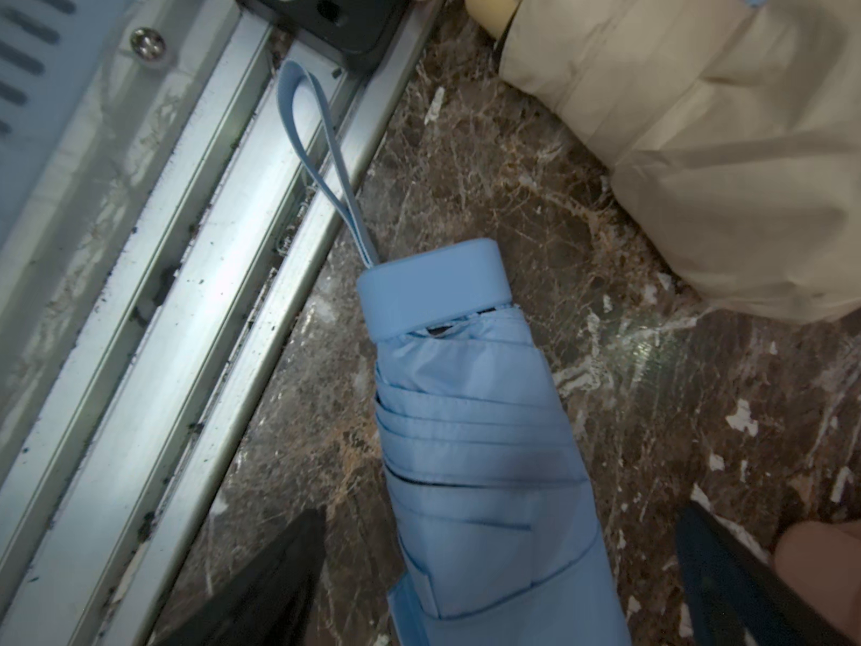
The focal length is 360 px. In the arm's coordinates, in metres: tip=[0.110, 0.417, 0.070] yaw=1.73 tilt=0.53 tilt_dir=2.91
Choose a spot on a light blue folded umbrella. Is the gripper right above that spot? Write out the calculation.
Light blue folded umbrella: at (473, 425)
Going straight down, the gripper lands at: (483, 494)
Offset right in the image ≈ -0.003 m
Offset up in the image ≈ 0.020 m
Image right, in the arm's axes = (cos(yaw), sin(yaw)) = (cos(1.73), sin(1.73)) = (-0.159, 0.987)
Image up, in the arm's axes = (-sin(yaw), cos(yaw)) = (-0.987, -0.159)
Move = offset right * image right + offset up * image up = -0.003 * (-0.159, 0.987) + 0.020 * (-0.987, -0.159) = (-0.019, -0.006) m
New position = tip + move = (0.110, 0.417) + (-0.019, -0.006) = (0.091, 0.411) m
Distance to move = sqrt((-0.019)^2 + (-0.006)^2) = 0.01992 m
Lined up (within 0.02 m)? 0.01992 < 0.02, so yes
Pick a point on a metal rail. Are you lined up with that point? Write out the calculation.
Metal rail: at (138, 280)
Going straight down, the gripper lands at: (483, 494)
Offset right in the image ≈ -0.121 m
Offset up in the image ≈ 0.065 m
Image right, in the arm's axes = (cos(yaw), sin(yaw)) = (cos(1.73), sin(1.73)) = (-0.159, 0.987)
Image up, in the arm's axes = (-sin(yaw), cos(yaw)) = (-0.987, -0.159)
Move = offset right * image right + offset up * image up = -0.121 * (-0.159, 0.987) + 0.065 * (-0.987, -0.159) = (-0.045, -0.130) m
New position = tip + move = (0.110, 0.417) + (-0.045, -0.130) = (0.065, 0.287) m
Distance to move = sqrt((-0.045)^2 + (-0.130)^2) = 0.138 m
Lined up (within 0.02 m)? 0.138 >= 0.02, so no
